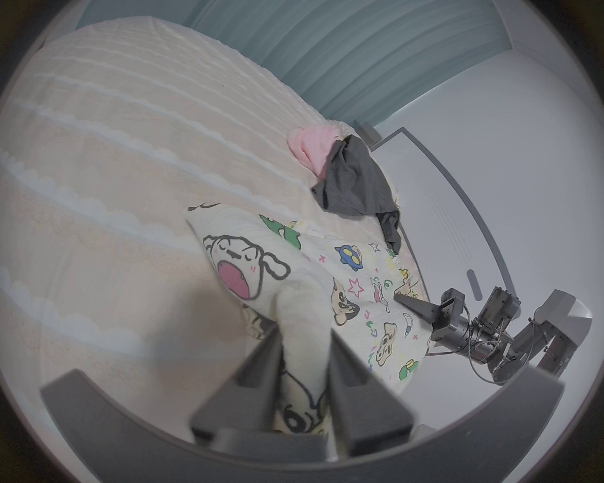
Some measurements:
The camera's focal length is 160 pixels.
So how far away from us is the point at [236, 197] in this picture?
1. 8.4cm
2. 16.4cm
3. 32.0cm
2
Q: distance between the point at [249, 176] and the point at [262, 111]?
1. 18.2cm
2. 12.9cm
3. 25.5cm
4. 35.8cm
3
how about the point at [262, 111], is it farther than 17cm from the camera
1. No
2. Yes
2
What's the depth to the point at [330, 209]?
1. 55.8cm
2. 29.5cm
2
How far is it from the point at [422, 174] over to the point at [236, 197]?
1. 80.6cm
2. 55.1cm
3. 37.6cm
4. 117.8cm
4
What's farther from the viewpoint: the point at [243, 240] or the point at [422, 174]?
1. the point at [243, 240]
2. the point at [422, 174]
2
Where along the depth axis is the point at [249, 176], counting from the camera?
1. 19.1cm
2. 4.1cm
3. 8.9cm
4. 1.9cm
1
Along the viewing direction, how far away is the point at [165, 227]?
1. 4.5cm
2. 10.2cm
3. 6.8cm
2
